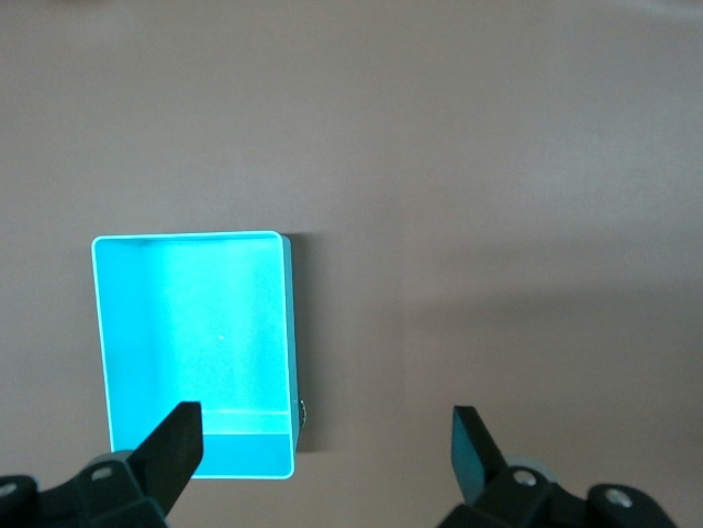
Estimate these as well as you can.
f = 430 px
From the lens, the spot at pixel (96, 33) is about 598 millimetres away.
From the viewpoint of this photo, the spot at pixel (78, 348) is 645 millimetres away.
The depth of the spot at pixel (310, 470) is 654 millimetres.
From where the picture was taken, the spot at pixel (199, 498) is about 664 millimetres away.
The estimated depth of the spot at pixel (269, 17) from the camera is 588 millimetres.
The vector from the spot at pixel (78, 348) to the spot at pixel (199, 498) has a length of 299 millimetres.
